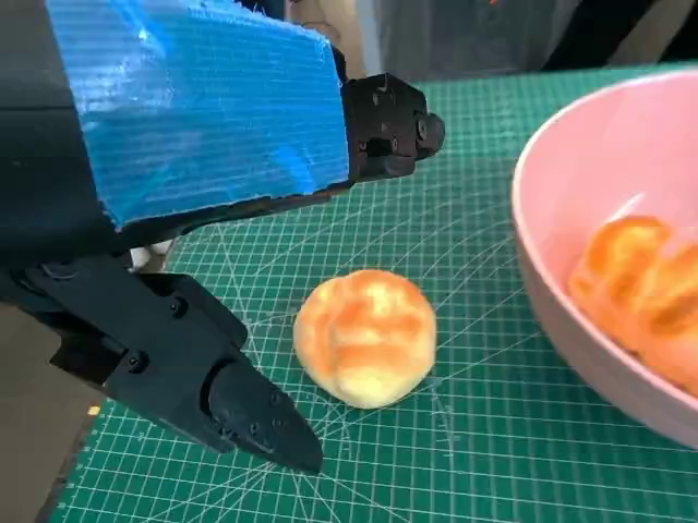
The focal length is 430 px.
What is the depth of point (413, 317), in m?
0.216
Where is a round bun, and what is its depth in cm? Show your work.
Position in the image: (366, 338)
Endpoints: (293, 339), (435, 339)
Size in pixels = 435 - 293 = 142 px
True size ≈ 7.5 cm
Depth = focal length * true size / size in pixels = 430 * 7.5 / 142 = 22.7 cm
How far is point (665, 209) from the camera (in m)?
0.260
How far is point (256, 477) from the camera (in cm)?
22.6
